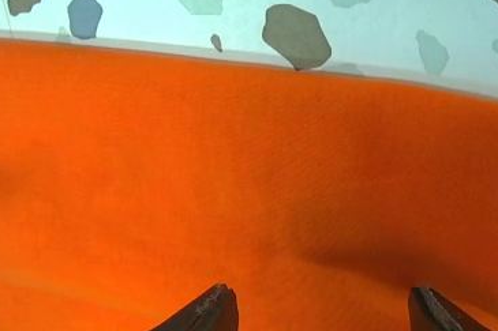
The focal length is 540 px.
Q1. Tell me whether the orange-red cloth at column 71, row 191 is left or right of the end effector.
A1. Left.

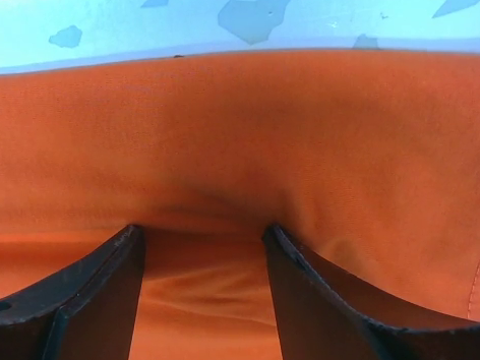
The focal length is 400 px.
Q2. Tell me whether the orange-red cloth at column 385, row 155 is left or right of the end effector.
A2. Right.

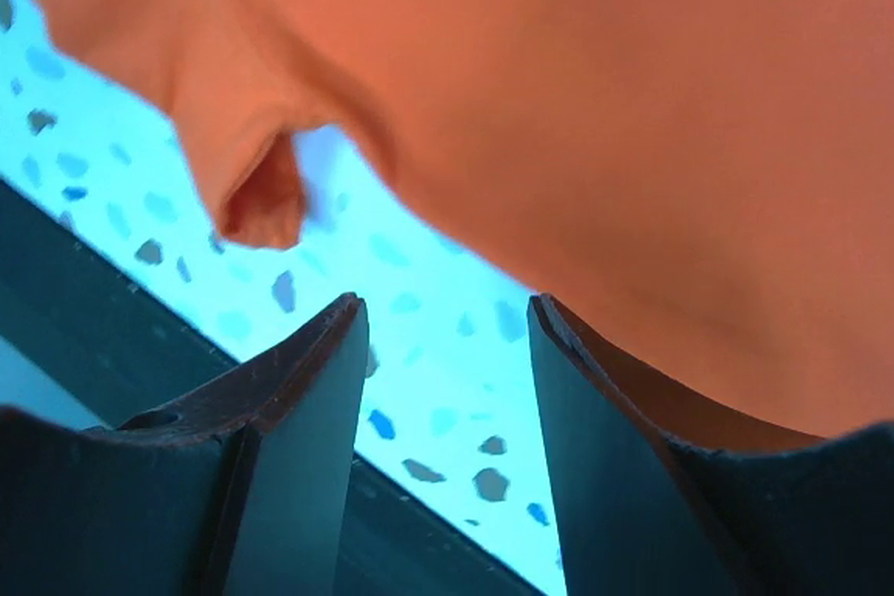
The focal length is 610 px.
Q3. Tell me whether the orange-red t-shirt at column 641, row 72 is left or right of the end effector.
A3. Right.

